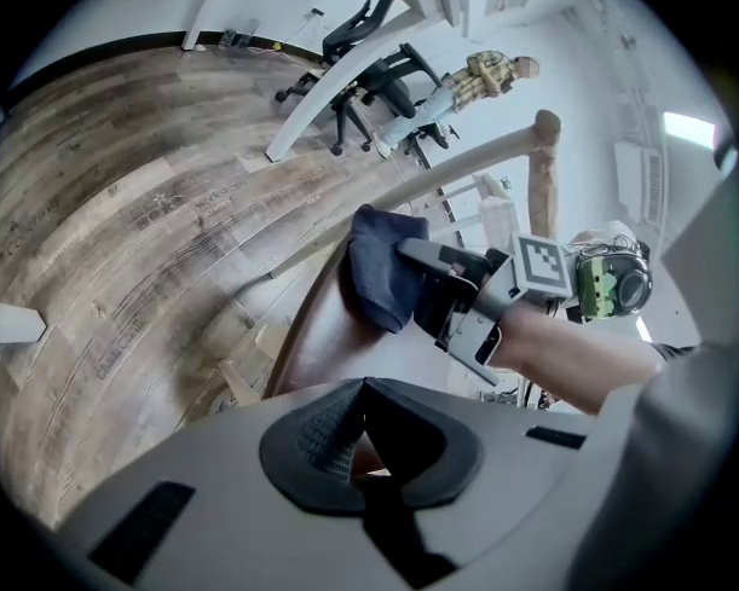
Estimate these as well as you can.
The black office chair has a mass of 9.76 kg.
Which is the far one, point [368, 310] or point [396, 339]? point [396, 339]
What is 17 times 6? 17 times 6 is 102.
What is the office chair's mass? 9.76 kg
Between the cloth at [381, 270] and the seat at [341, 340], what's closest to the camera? the seat
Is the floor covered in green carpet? No, it's wood-look planks.
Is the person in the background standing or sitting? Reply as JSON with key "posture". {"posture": "standing"}
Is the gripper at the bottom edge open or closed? The gripper at the bottom edge looks slightly open, with a gap between its fingers.
